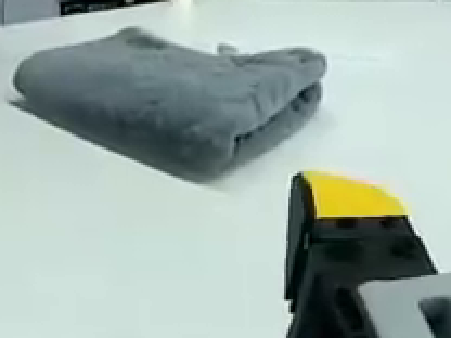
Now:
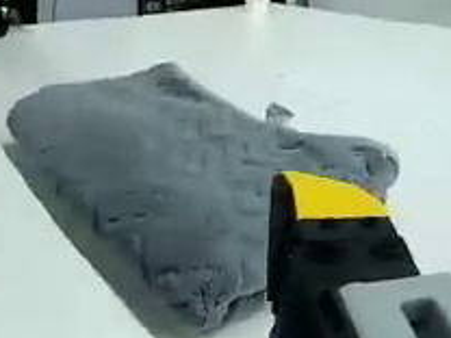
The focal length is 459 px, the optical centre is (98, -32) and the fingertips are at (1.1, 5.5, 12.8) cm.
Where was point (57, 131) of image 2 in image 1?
[61, 77]
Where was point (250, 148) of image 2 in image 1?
[216, 67]
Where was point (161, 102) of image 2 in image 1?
[135, 52]
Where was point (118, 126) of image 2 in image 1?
[111, 65]
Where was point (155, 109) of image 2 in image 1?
[132, 56]
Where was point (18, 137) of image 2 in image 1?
[25, 92]
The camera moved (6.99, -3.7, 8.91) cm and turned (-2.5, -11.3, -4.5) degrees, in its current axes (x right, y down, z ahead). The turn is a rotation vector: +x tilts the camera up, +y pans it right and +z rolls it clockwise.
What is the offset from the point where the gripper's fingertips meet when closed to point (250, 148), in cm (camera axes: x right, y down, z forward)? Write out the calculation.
Same point in image 1: (216, 67)
Lens distortion: too large to triangulate
Depth by eye: about 27.0 cm
Right of the camera: about 9.9 cm
Down from the camera: about 11.6 cm
Offset = (right, down, depth) - fingertips = (9.9, 11.6, 27.0) - (1.1, 5.5, 12.8) = (8.8, 6.1, 14.2) cm
Between the fingers? no
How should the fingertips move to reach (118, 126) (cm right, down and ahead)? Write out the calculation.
Same point in image 1: (111, 65)
Lens distortion: small
With the camera's turn undone = (111, 65) rotated by (2.5, 11.3, 4.5) degrees = (196, 51)
Parallax in x = 196 - 118 = 78 px
Pixels from centre = 196 - 98 = 98 px
Depth = (focal length * move right - pixels from centre * move ahead) / parallax = (459 * 6.99 - 98 * 8.91) / 78 = (3208.41 - 873.18) / 78 = 2335.23 / 78 = 29.9 cm
Right of the camera: about 1.4 cm
Down from the camera: about 10.8 cm
Offset = (right, down, depth) - fingertips = (1.4, 10.8, 29.9) - (1.1, 5.5, 12.8) = (0.3, 5.3, 17.1) cm
Between the fingers? no
